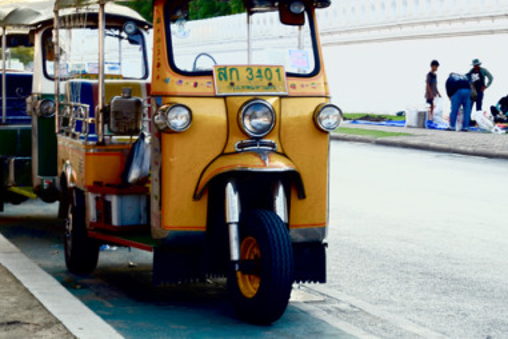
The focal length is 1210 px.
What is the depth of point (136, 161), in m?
8.289
